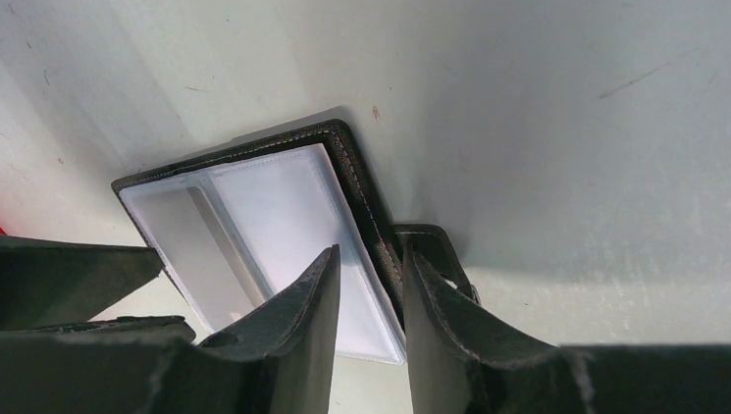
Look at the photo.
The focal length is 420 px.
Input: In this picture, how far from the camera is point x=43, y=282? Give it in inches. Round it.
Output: That's 8 in.
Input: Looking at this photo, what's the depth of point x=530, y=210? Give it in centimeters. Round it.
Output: Roughly 12 cm.
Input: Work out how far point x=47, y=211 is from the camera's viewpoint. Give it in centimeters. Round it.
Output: Estimated at 30 cm.
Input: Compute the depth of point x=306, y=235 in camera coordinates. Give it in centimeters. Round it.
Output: Estimated at 17 cm.
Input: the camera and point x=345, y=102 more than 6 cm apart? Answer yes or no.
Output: yes
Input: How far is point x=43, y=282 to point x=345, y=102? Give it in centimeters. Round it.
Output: About 17 cm.
